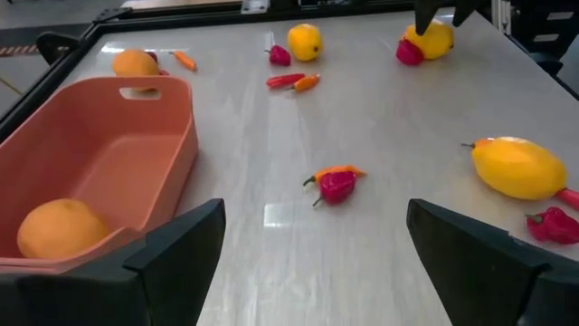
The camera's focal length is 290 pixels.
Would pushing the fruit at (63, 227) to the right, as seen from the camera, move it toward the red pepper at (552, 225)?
yes

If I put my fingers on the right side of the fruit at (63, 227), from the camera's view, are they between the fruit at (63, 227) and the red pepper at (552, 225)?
yes

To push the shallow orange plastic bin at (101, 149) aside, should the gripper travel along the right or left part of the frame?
left

